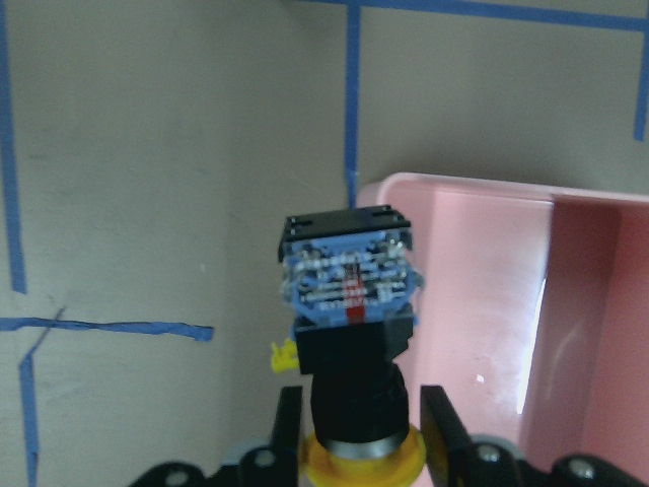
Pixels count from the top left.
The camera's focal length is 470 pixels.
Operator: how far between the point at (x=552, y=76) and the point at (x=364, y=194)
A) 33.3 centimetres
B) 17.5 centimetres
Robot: B
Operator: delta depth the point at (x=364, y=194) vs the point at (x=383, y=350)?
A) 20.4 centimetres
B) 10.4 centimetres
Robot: A
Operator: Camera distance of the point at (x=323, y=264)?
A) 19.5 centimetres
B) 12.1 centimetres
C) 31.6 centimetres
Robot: B
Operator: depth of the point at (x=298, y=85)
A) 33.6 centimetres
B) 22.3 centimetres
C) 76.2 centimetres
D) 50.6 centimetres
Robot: A
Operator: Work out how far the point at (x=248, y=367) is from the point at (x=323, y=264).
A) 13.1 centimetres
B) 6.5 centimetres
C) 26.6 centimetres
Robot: C
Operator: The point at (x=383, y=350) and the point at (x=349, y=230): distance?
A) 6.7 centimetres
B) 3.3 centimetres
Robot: B
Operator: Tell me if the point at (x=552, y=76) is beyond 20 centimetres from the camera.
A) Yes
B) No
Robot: A
